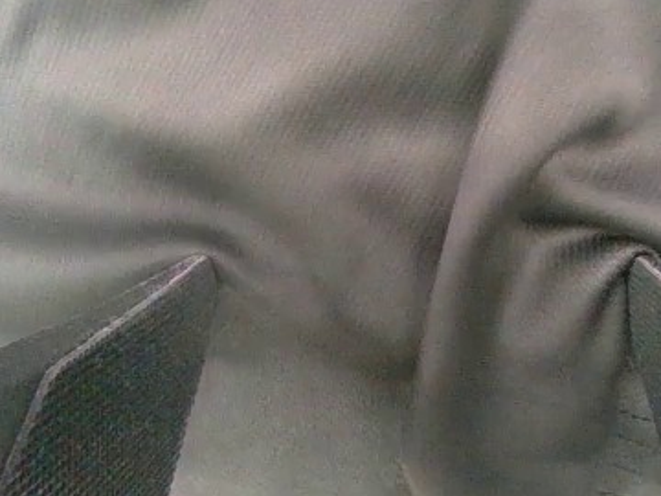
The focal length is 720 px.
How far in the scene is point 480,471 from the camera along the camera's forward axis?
0.514ft

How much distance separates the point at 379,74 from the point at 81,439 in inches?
3.16

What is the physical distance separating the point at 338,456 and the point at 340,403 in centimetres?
1.3

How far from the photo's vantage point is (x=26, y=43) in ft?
0.49

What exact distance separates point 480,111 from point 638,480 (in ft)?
0.28

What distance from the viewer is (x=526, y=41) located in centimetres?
13.0

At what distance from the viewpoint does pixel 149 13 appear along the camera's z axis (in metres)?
0.14

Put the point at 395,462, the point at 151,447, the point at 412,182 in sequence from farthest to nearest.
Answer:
the point at 395,462
the point at 412,182
the point at 151,447

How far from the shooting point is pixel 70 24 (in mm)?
147

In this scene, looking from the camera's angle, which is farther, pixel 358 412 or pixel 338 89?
pixel 358 412

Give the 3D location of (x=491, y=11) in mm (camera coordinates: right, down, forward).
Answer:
(30, -45, 132)

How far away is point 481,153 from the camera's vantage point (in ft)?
0.45

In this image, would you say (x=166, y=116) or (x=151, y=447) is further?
(x=166, y=116)

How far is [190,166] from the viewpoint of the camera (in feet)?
0.48

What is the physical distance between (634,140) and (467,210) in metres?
0.04

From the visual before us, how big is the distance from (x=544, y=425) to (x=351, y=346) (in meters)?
0.04

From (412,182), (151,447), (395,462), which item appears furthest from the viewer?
(395,462)

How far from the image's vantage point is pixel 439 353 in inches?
5.89

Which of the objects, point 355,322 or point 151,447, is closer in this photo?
point 151,447

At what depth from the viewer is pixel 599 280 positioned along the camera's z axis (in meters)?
0.14

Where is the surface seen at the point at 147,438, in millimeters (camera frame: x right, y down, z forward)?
(-28, 30, 121)

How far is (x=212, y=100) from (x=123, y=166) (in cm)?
2.4

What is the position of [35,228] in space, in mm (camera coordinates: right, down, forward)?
(-61, -4, 160)
